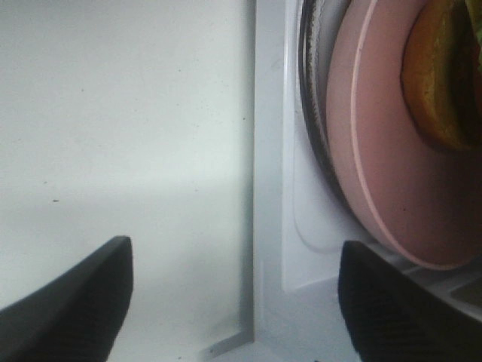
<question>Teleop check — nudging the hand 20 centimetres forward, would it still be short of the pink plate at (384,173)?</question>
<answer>No.</answer>
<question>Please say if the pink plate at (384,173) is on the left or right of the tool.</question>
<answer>right</answer>
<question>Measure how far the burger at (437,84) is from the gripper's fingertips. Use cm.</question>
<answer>16.1</answer>
